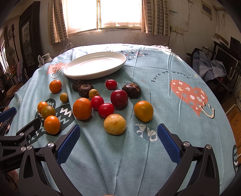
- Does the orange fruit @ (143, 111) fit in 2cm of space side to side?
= No.
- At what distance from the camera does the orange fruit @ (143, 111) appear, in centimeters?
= 16.5
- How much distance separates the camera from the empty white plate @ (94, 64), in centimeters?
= 36.8
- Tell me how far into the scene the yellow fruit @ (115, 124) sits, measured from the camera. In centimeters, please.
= 14.2
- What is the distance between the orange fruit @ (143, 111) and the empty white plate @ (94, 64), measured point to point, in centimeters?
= 30.1
